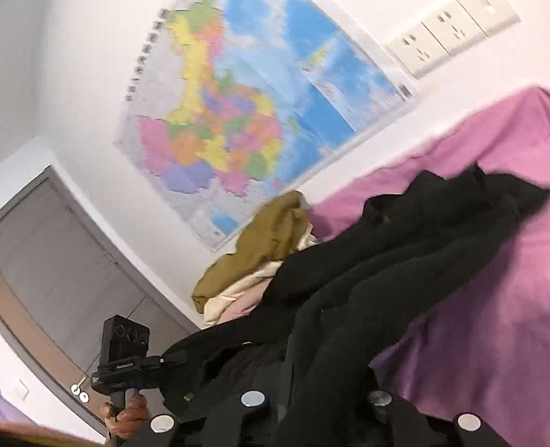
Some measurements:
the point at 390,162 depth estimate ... 0.596m
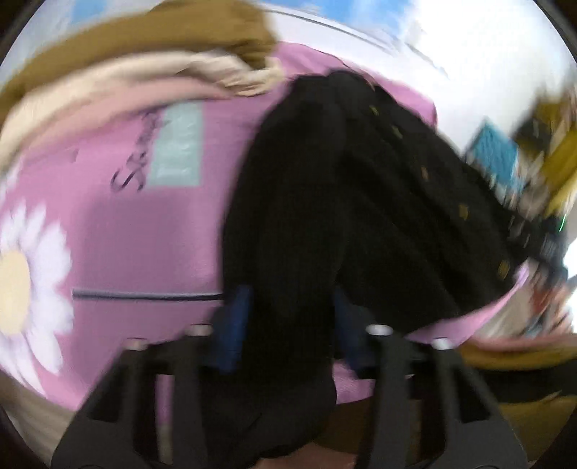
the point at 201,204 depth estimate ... 0.171m
